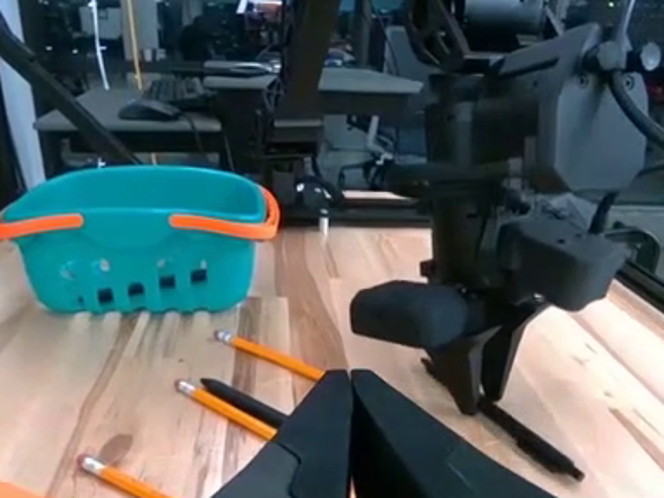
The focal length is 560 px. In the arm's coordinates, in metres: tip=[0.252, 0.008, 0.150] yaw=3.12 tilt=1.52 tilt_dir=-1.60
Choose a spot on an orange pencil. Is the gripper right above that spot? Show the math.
Orange pencil: at (189, 389)
Going straight down, the gripper lands: below the image
Error right in the image: about -0.081 m
Error up in the image: about 0.245 m
Image right, in the arm's axes = (cos(yaw), sin(yaw)) = (cos(3.12), sin(3.12)) = (-1.000, 0.022)
Image up, in the arm's axes = (-sin(yaw), cos(yaw)) = (-0.022, -1.000)
Move = error right * image right + error up * image up = -0.081 * (-1.000, 0.022) + 0.245 * (-0.022, -1.000) = (0.076, -0.247) m
Goal = tip + move = (0.252, 0.008) + (0.076, -0.247) = (0.328, -0.239) m
Distance to move = sqrt(0.076^2 + (-0.247)^2) = 0.258 m
Lined up (within 0.02 m)? 0.258 >= 0.02, so no
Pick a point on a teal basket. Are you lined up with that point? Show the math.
Teal basket: at (135, 236)
Going straight down, the gripper lands: below the image
Error right in the image: about -0.137 m
Error up in the image: about 0.337 m
Image right, in the arm's axes = (cos(yaw), sin(yaw)) = (cos(3.12), sin(3.12)) = (-1.000, 0.022)
Image up, in the arm's axes = (-sin(yaw), cos(yaw)) = (-0.022, -1.000)
Move = error right * image right + error up * image up = -0.137 * (-1.000, 0.022) + 0.337 * (-0.022, -1.000) = (0.130, -0.340) m
Goal = tip + move = (0.252, 0.008) + (0.130, -0.340) = (0.382, -0.332) m
Distance to move = sqrt(0.130^2 + (-0.340)^2) = 0.364 m
Lined up (within 0.02 m)? 0.364 >= 0.02, so no
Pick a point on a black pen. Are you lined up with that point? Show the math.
Black pen: at (223, 391)
Going straight down, the gripper lands: below the image
Error right in the image: about -0.056 m
Error up in the image: about 0.244 m
Image right, in the arm's axes = (cos(yaw), sin(yaw)) = (cos(3.12), sin(3.12)) = (-1.000, 0.022)
Image up, in the arm's axes = (-sin(yaw), cos(yaw)) = (-0.022, -1.000)
Move = error right * image right + error up * image up = -0.056 * (-1.000, 0.022) + 0.244 * (-0.022, -1.000) = (0.051, -0.245) m
Goal = tip + move = (0.252, 0.008) + (0.051, -0.245) = (0.303, -0.237) m
Distance to move = sqrt(0.051^2 + (-0.245)^2) = 0.250 m
Lined up (within 0.02 m)? 0.250 >= 0.02, so no
